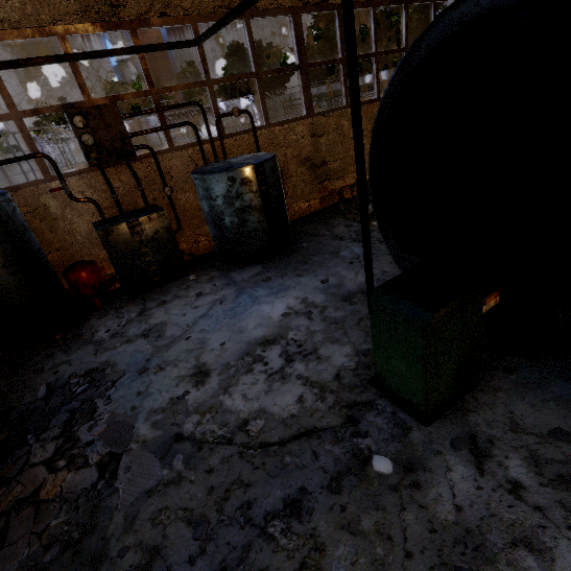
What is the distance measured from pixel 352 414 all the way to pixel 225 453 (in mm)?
1442

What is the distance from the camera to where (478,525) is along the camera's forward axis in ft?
8.49

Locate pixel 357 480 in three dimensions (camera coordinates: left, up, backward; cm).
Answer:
(-67, -181, -309)

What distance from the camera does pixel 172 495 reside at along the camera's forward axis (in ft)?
10.9

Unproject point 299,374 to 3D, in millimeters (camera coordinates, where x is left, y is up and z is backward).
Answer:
(-184, -1180, -4433)

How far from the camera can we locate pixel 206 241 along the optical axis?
899cm

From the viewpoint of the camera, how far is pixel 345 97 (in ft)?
32.3

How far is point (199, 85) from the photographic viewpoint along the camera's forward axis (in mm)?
7756

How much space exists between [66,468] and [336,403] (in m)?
3.15

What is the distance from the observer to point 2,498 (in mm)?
3613

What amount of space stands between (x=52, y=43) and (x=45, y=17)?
99713mm

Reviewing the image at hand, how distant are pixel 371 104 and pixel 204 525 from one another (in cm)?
1121

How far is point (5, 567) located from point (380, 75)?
85.6 ft

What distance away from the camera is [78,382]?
519 centimetres

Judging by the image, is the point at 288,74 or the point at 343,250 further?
the point at 288,74

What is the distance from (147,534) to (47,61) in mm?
7275

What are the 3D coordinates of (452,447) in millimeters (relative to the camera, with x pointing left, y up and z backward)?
(-1598, -1546, -3160)

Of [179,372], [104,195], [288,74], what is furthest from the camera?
[288,74]

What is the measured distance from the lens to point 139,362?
5350 mm

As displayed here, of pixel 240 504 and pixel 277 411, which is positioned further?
pixel 277 411

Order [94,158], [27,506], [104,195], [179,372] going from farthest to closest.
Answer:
[104,195] > [94,158] > [179,372] > [27,506]

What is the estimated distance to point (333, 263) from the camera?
7082 mm
